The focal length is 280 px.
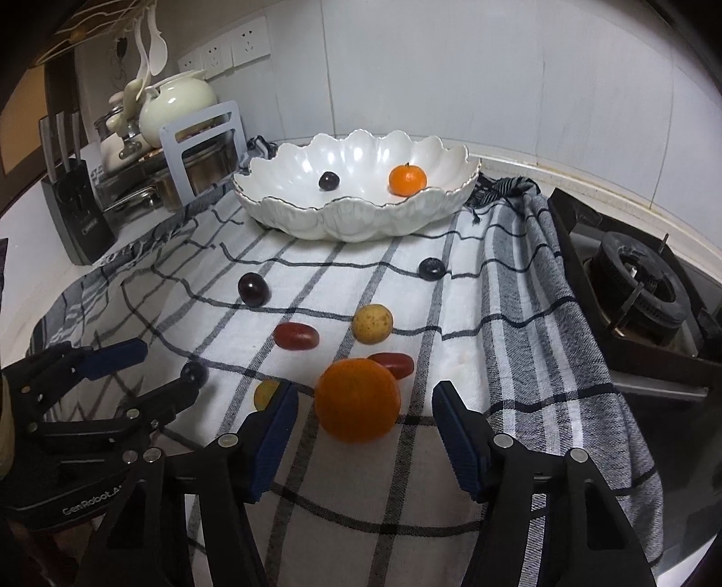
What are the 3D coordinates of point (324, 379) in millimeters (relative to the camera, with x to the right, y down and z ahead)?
(-20, 34, 133)

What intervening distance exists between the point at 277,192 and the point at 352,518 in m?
0.349

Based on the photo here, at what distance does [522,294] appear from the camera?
196 millimetres

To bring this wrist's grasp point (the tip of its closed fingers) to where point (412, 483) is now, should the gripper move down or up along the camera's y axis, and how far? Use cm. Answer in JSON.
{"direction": "down", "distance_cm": 5.3}

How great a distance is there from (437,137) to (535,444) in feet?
1.262

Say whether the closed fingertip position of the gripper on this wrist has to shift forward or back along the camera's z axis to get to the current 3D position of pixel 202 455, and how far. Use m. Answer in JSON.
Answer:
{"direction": "back", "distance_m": 0.067}

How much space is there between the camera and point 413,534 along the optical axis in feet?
0.334

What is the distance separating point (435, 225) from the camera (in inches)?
10.96

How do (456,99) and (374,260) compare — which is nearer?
(374,260)

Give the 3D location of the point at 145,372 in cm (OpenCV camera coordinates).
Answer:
(-18.3, 5.2, 17.4)

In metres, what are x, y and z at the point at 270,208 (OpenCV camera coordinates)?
(-0.079, -0.085, 0.212)

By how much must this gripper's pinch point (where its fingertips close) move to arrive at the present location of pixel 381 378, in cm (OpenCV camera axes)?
(0.6, -0.4, 0.0)

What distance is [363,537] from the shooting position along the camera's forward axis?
103 millimetres

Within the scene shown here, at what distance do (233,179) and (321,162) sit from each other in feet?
0.508

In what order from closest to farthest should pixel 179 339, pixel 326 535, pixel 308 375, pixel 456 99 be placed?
pixel 326 535, pixel 308 375, pixel 179 339, pixel 456 99

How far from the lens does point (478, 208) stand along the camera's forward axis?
1.004ft

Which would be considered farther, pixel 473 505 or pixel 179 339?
pixel 179 339

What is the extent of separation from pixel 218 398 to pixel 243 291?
8.8 cm

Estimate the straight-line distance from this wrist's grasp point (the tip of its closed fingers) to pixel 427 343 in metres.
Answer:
0.063

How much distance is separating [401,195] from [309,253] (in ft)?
0.468

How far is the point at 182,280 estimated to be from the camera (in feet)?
0.744

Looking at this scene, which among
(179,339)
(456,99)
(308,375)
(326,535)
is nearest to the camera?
(326,535)

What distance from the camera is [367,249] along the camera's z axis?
259 millimetres

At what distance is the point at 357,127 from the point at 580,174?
1.252ft

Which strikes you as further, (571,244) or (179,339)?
(179,339)

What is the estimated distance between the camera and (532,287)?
0.190 m

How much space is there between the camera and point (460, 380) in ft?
0.531
